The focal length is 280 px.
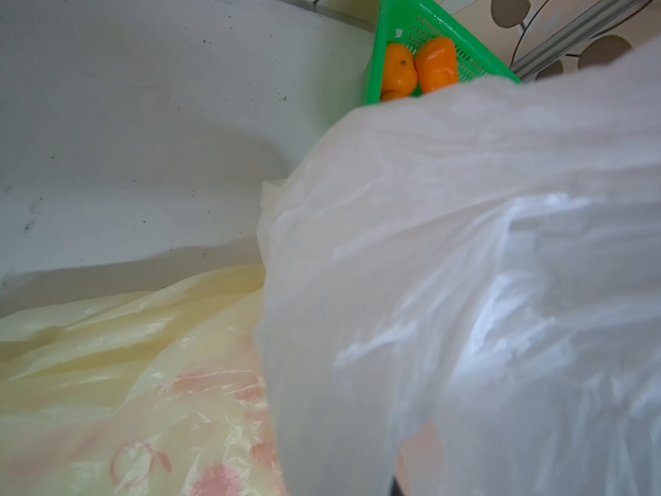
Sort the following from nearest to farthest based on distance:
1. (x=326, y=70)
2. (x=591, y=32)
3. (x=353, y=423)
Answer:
(x=353, y=423) → (x=326, y=70) → (x=591, y=32)

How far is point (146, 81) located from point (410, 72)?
0.321 meters

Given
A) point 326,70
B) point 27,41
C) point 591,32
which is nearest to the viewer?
point 27,41

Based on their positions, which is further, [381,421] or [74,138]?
[74,138]

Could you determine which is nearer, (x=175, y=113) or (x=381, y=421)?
(x=381, y=421)

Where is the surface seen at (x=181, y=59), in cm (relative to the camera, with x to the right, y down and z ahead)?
(-15.9, -19.0, 31.0)

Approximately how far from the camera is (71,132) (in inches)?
10.26

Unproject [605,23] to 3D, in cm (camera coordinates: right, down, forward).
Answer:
(53.6, -41.1, 49.4)

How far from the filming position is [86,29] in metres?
0.278

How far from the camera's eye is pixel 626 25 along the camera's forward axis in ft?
1.564

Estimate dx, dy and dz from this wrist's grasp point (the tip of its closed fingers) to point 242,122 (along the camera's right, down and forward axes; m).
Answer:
(-0.108, -0.186, 0.234)

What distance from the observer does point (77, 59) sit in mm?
271

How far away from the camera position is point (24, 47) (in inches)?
10.12

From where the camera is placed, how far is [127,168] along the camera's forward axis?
274 mm

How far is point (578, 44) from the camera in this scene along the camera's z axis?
0.539 meters

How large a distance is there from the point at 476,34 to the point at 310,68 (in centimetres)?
37.9

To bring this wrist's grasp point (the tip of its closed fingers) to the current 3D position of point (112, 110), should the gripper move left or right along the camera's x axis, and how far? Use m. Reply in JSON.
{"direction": "left", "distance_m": 0.212}

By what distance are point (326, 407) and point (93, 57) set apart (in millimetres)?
359

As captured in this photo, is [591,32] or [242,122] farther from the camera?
[591,32]

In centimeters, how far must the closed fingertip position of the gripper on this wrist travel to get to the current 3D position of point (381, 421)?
1.7

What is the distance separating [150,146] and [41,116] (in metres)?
0.076

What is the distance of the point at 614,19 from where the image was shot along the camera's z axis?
0.484 meters

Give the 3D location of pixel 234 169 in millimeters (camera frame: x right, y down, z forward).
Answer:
(-105, -82, 317)

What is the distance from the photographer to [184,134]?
0.300 meters

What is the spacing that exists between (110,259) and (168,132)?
0.127 m

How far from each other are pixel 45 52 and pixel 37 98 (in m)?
0.042
